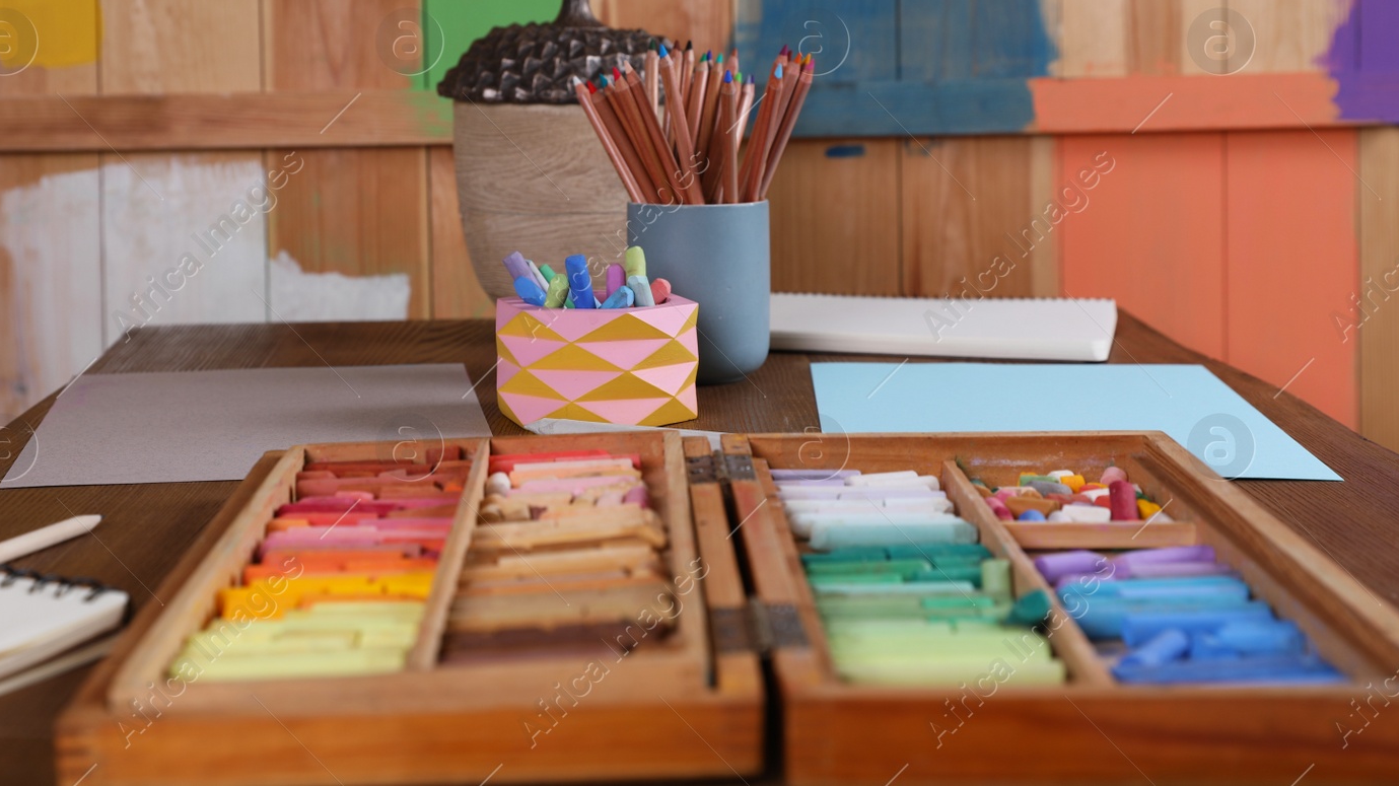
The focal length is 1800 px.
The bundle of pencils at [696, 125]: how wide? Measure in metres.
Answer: 0.110 metres
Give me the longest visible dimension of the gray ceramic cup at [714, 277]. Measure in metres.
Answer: 0.098 metres
